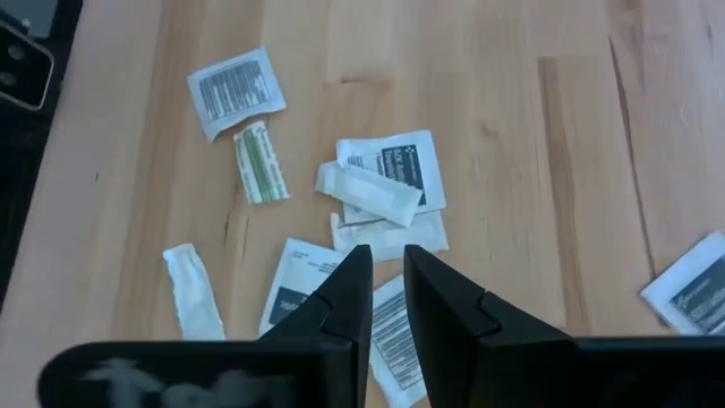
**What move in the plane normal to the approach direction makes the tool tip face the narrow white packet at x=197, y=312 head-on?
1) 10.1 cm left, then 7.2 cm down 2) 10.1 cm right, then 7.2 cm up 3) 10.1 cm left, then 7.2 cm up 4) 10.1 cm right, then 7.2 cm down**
1

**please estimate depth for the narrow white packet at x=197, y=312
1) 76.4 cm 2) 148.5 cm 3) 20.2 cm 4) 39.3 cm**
3

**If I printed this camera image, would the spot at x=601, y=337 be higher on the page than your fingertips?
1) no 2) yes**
1

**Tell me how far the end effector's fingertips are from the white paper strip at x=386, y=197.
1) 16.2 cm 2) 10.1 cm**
2

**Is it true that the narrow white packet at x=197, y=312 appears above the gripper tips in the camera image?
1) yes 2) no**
2

